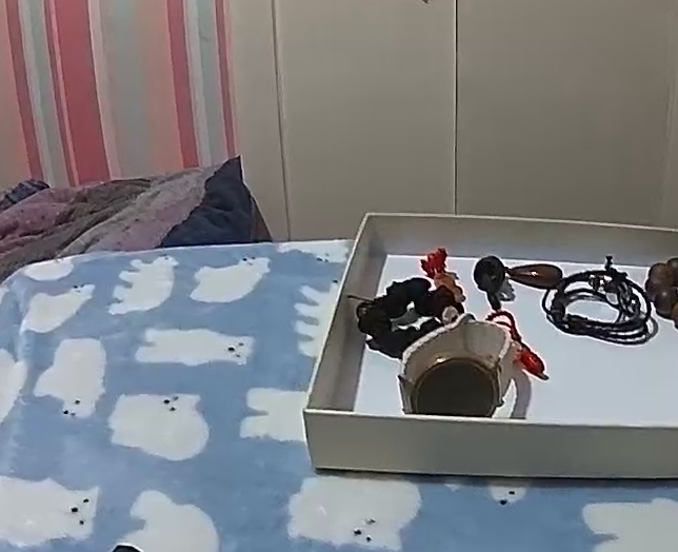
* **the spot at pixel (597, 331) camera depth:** 377 mm
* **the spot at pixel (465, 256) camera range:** 483 mm
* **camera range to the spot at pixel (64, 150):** 1845 mm
